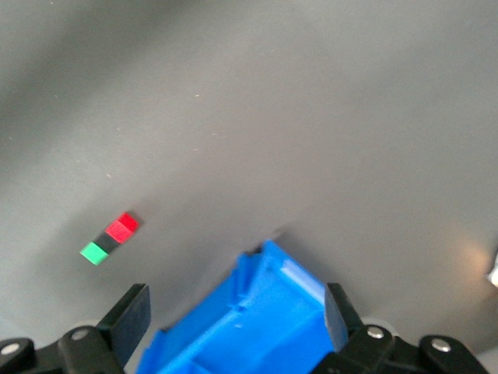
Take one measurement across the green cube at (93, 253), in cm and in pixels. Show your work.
Real size ≈ 3.7 cm
Edge pixels: (86, 246), (101, 261)
Size in pixels = √((101 − 86)² + (261 − 246)²) = 21 px
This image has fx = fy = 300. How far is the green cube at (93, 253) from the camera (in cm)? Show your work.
Distance from the camera = focal length × real size / size in pixels = 300 × 3.7 / 21 = 52.9 cm
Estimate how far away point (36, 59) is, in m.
0.470
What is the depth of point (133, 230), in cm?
55.2
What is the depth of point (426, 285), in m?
0.668
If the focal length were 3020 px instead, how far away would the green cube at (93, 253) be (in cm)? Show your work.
Distance from the camera = focal length × real size / size in pixels = 3020 × 3.7 / 21 = 532.1 cm
